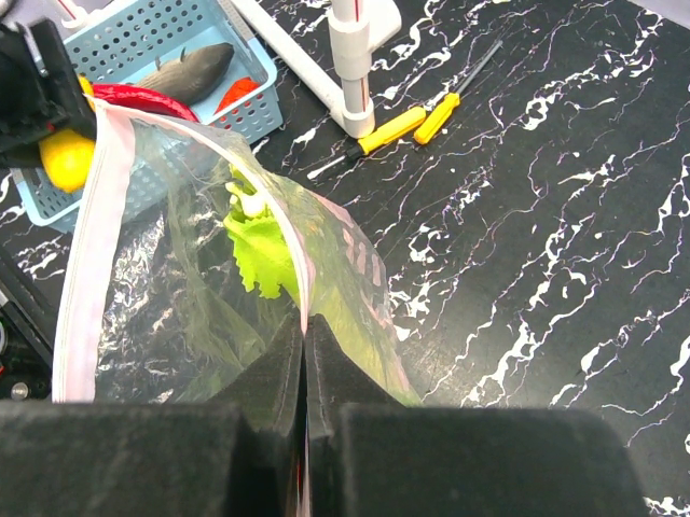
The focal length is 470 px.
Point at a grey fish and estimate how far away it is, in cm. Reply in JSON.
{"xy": [187, 78], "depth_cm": 54.9}
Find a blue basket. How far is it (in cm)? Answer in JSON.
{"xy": [159, 27], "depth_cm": 57.9}
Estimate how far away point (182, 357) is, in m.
0.209
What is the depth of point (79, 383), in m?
0.184
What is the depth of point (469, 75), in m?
0.527
